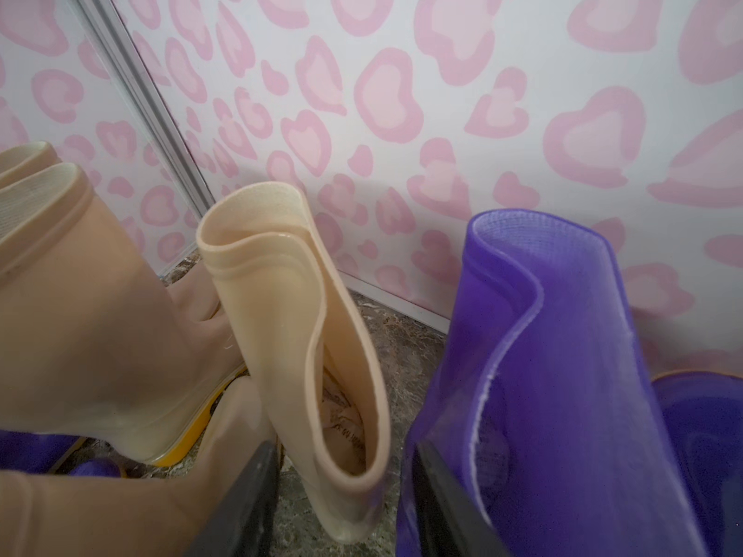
**Question:** If this image had been mistakenly mirrored left-to-right, on which side of the wide-mouthed beige boot at (47, 337) would the smooth beige rubber boot at (270, 314) appear, right or left?
**Answer:** left

**Question:** Would a leftward sideways sweep of the gripper, in the camera's view, be the direction that could clip the wide-mouthed beige boot at (47, 337)?
**Answer:** yes

